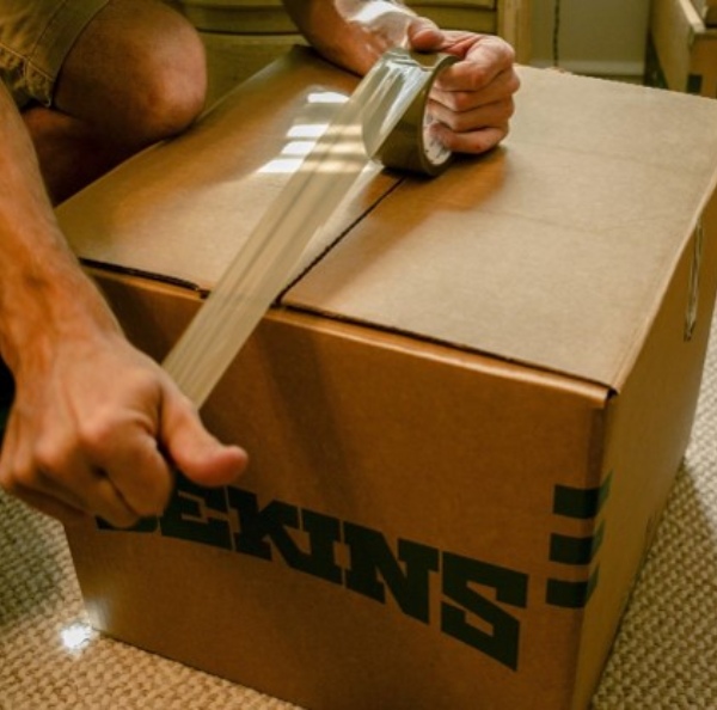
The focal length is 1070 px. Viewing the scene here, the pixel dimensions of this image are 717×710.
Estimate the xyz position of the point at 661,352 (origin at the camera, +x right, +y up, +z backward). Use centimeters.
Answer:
(23, 0, -80)

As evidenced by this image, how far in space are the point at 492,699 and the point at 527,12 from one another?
1.17 metres

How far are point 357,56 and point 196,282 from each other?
15.0 inches

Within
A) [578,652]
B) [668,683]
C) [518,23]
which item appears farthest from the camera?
[518,23]

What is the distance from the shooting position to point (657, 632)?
100 centimetres

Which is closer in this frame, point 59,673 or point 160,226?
point 160,226

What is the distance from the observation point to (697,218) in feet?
2.70

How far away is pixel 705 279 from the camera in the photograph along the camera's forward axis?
978mm

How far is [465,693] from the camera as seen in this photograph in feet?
2.78

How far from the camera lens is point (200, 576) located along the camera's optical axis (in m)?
0.92

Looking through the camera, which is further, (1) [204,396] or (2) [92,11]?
(2) [92,11]

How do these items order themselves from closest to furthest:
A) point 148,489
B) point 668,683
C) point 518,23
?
point 148,489
point 668,683
point 518,23

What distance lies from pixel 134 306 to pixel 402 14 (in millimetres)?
465

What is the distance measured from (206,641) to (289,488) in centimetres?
24

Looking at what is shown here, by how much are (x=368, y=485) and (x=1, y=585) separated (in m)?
0.49

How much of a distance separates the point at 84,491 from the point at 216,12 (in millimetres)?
1189

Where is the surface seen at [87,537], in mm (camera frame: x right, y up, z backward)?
(-243, -163, -958)

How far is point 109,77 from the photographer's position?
1054mm

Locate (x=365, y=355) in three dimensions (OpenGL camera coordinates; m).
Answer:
(0.00, 0.00, -0.71)

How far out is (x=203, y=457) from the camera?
1.98 feet

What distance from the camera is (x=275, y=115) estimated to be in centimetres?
98

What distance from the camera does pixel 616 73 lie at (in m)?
2.07
